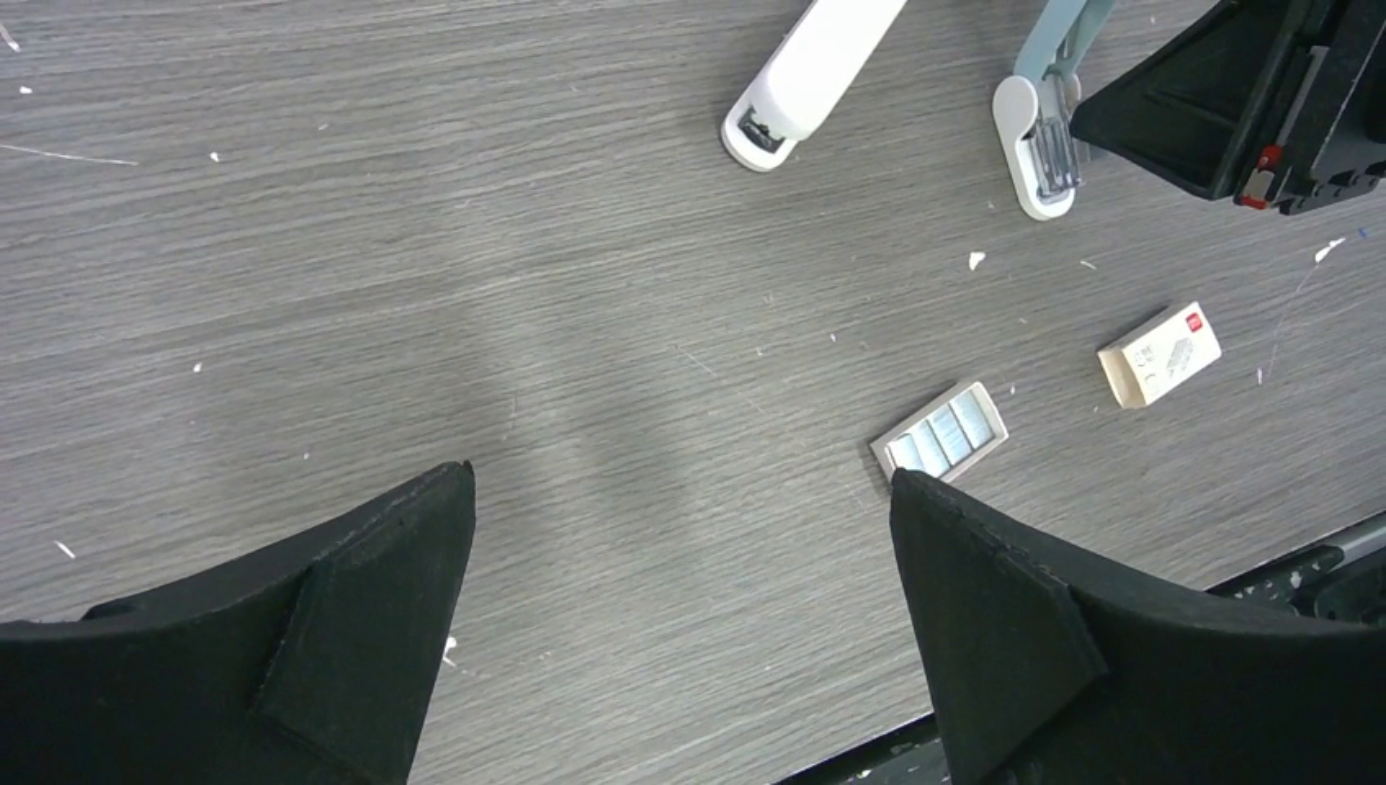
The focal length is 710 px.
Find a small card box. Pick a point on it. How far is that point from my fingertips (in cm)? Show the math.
Where the fingertips would meet: at (680, 482), depth ≈ 14.9 cm
Small card box: at (1159, 354), depth ≈ 33.3 cm
Forward = object depth - fingertip depth = 33.3 - 14.9 = 18.4 cm
Right of the fingertips ≈ 22.5 cm
Down from the fingertips ≈ -3.8 cm
Straight-line distance = √(forward² + right² + down²) = √(18.4² + 22.5² + (-3.8)²) = 29.3 cm
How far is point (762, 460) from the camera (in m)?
0.292
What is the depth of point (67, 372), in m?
0.226
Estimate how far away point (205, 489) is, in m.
0.236
